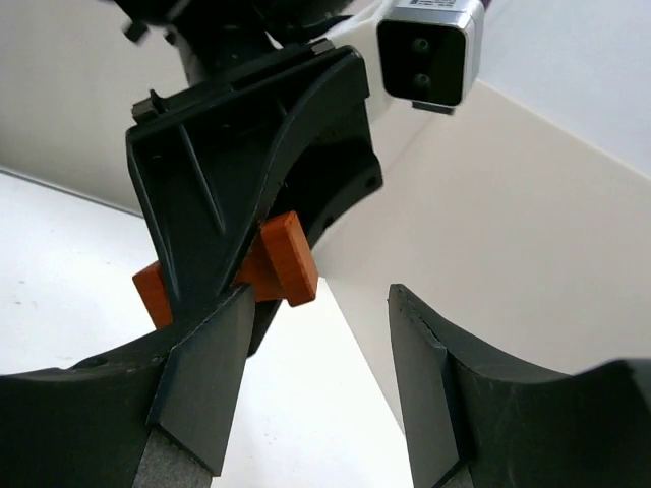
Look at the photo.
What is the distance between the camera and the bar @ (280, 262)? 139 mm.
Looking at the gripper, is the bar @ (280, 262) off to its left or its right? Left.
